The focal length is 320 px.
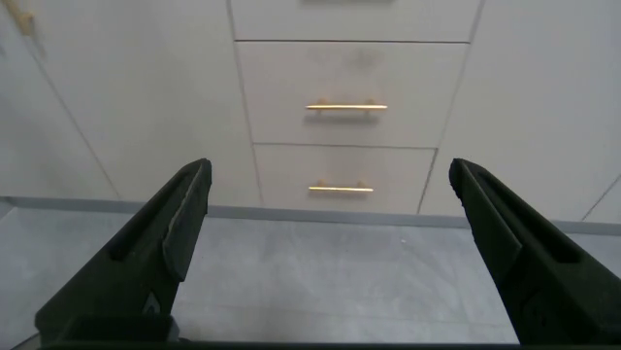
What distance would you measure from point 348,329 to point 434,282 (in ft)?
0.788

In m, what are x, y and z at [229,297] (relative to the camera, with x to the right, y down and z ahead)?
(-0.185, 0.286, 0.736)

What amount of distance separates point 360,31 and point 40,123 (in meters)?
0.766

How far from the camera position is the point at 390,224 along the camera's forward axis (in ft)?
2.900

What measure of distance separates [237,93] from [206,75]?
0.067 meters

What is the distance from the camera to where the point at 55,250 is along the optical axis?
84.9 centimetres

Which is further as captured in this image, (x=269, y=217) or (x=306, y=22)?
(x=269, y=217)

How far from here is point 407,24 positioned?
52.5cm

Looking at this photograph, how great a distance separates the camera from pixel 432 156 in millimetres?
717

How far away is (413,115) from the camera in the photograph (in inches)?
25.46

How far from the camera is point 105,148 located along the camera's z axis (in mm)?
789

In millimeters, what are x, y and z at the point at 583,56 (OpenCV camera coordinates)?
(467, -200, 540)

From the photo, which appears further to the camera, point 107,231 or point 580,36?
point 107,231

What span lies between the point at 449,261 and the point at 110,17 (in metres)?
0.893

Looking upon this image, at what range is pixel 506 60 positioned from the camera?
1.820ft

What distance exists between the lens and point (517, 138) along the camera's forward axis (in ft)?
2.191

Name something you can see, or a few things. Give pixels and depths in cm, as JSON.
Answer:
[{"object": "drawers", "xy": [350, 92], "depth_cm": 62.1}]
